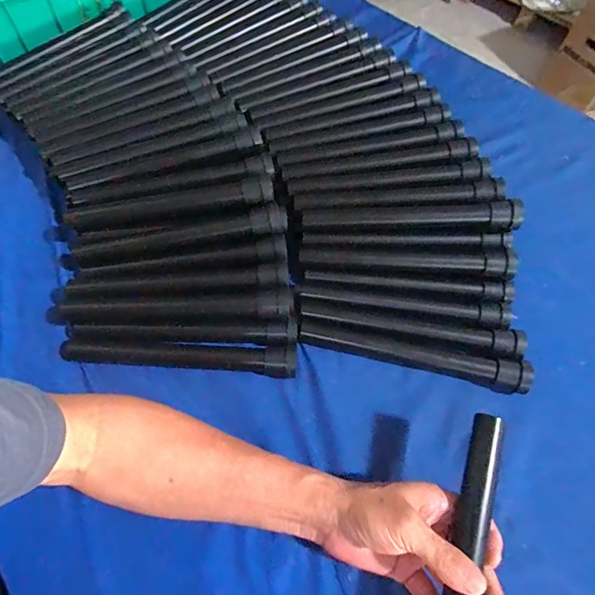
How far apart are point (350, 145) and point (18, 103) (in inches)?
19.08

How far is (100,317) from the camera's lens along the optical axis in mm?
433

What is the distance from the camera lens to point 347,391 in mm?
429

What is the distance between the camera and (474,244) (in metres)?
0.46

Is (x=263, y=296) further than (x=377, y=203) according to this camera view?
No

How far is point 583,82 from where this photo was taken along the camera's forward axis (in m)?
1.59

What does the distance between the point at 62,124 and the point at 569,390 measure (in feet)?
2.38

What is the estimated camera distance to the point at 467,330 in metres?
0.44

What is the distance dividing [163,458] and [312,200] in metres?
0.33

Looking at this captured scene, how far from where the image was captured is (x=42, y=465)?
282 millimetres

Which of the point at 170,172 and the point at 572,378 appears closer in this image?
the point at 572,378

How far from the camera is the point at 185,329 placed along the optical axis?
43.0cm

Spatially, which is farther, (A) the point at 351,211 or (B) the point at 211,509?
(A) the point at 351,211

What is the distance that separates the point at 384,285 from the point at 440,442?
18.3cm

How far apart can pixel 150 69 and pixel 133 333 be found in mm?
407

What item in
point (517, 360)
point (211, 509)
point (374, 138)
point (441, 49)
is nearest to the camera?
point (211, 509)

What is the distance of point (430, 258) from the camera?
0.47 meters

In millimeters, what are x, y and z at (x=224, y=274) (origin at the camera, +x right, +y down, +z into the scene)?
(-82, -25, 445)

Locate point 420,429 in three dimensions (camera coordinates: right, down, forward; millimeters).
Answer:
(126, 136, 406)

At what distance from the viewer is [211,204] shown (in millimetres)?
466

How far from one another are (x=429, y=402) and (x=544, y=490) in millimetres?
129

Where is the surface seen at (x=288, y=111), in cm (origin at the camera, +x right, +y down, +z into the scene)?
(-1.4, -26.6, 56.8)

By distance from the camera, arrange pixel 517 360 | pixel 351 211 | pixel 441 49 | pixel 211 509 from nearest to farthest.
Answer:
1. pixel 211 509
2. pixel 517 360
3. pixel 351 211
4. pixel 441 49
